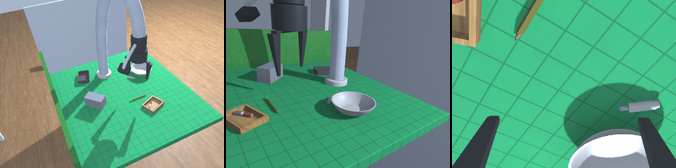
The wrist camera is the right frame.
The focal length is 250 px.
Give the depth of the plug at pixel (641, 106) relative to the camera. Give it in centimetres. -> about 29.5 cm
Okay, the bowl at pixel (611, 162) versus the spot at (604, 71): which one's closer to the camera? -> the spot at (604, 71)
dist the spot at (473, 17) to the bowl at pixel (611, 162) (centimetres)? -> about 27.7 cm
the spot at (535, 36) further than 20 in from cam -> no
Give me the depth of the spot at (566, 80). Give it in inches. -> about 11.2 in
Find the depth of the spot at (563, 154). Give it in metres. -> about 0.369 m
